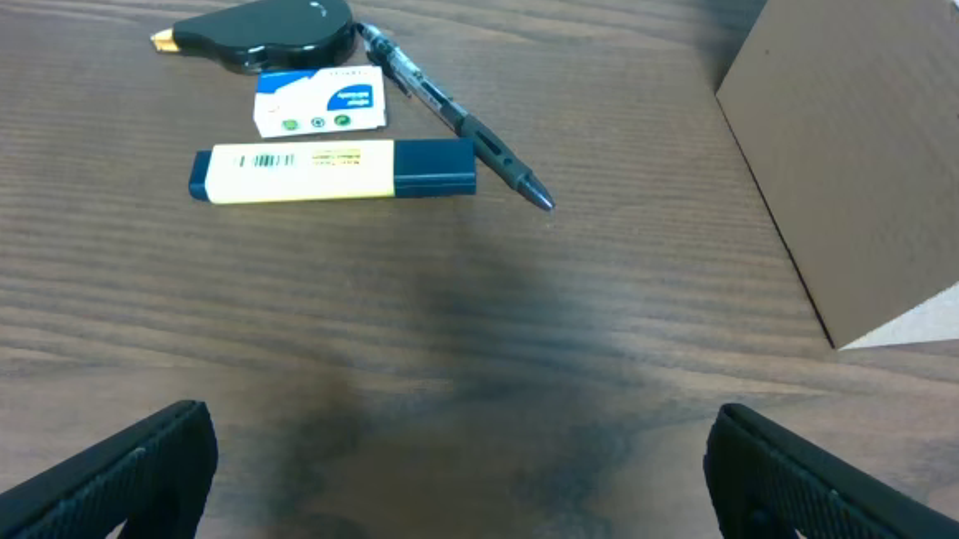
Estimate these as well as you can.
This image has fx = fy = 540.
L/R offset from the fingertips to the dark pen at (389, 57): left 0.033 metres
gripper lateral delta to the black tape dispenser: left 0.081 metres
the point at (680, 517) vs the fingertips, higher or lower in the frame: lower
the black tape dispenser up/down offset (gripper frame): up 0.050 metres
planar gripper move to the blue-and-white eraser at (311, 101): left 0.063 metres, up 0.025 metres
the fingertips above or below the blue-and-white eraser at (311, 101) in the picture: below
